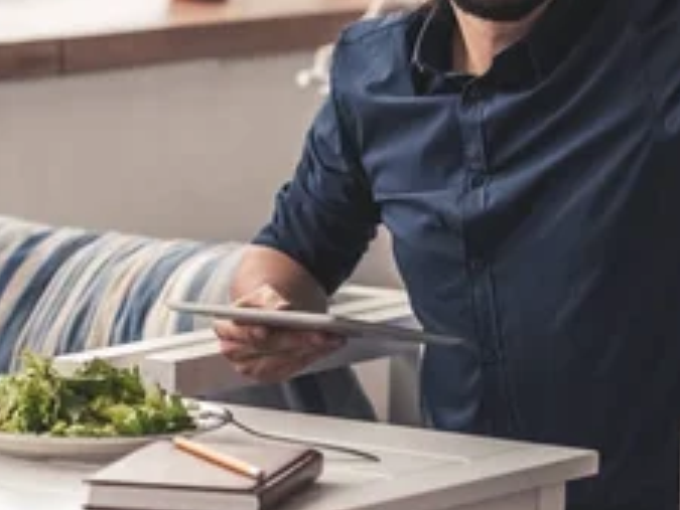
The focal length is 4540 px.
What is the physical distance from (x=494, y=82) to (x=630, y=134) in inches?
6.6

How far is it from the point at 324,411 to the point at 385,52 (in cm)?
57

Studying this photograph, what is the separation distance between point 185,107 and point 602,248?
2.38 m

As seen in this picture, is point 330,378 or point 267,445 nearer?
point 267,445

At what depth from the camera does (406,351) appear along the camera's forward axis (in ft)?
15.5

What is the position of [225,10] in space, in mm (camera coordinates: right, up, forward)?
(-164, 350, 6493)

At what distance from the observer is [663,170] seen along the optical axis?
13.1 ft

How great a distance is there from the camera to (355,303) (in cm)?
475

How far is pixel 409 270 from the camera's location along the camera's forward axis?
4.20 metres

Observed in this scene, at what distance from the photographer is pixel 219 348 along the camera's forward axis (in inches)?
167

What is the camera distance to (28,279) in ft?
16.2

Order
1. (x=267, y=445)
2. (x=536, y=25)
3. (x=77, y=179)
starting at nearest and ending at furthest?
(x=267, y=445)
(x=536, y=25)
(x=77, y=179)

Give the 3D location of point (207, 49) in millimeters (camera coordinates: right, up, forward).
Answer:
(-184, 284, 6280)

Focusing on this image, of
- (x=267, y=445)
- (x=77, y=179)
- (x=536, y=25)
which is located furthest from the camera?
(x=77, y=179)

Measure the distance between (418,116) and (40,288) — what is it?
2.72 ft

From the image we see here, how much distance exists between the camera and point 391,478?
3457 millimetres

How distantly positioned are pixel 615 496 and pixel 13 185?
81.7 inches

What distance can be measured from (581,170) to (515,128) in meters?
0.09

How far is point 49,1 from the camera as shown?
6547 millimetres

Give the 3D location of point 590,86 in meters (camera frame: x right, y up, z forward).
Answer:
(0.22, 0.15, 4.04)

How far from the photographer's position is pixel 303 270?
4373 millimetres

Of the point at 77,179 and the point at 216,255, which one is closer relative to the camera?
the point at 216,255

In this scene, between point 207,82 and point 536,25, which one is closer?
point 536,25
